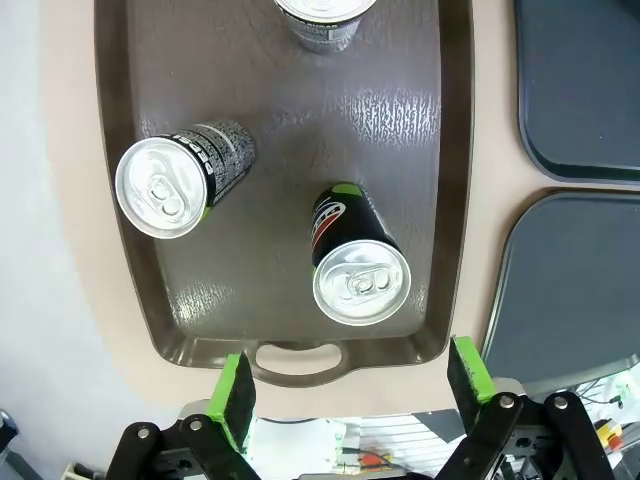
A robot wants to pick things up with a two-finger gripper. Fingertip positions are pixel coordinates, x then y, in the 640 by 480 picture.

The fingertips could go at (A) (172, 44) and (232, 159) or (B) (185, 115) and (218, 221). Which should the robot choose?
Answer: B

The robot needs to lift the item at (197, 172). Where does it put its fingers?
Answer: [[148, 119], [216, 227]]

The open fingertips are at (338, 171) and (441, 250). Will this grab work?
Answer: No

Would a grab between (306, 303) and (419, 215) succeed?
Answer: Yes

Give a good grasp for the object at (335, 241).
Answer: [[297, 271], [418, 249]]

